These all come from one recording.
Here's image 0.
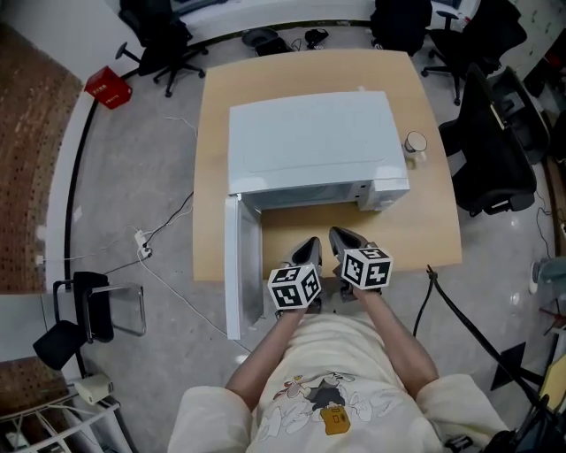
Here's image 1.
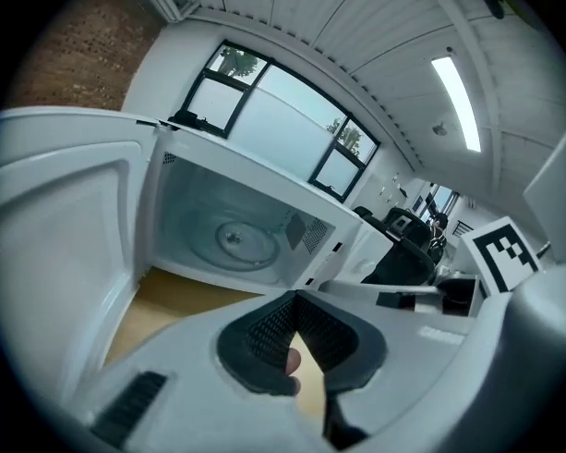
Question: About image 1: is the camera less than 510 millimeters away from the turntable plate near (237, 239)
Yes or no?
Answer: Yes

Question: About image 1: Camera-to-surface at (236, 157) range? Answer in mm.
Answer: 149

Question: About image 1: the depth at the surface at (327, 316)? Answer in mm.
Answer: 60

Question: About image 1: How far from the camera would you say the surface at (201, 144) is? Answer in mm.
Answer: 133

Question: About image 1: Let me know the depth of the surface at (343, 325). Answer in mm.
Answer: 51

